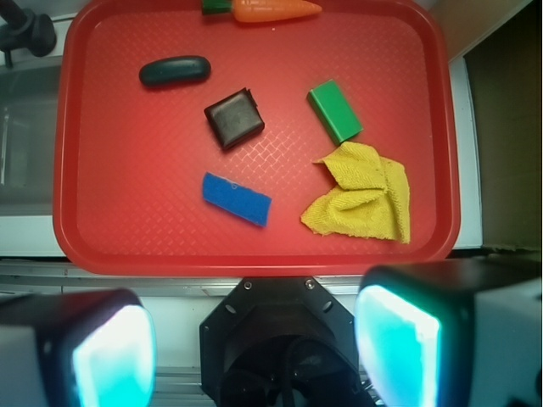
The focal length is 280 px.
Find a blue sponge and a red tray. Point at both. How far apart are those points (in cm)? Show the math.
Blue sponge: pixel (237, 198), depth ≈ 25.5 cm
Red tray: pixel (76, 229), depth ≈ 26.3 cm
Offset across the image ≈ 15.9 cm
Depth offset = 26.3 − 25.5 = 0.8 cm
Distance = √(offset across the image² + depth offset²) = √(15.9² + 0.8²) = 15.9 cm
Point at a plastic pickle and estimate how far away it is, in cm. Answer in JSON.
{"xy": [175, 70], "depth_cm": 26.3}
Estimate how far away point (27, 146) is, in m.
0.270
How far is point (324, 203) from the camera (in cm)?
25.9
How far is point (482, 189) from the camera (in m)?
0.287
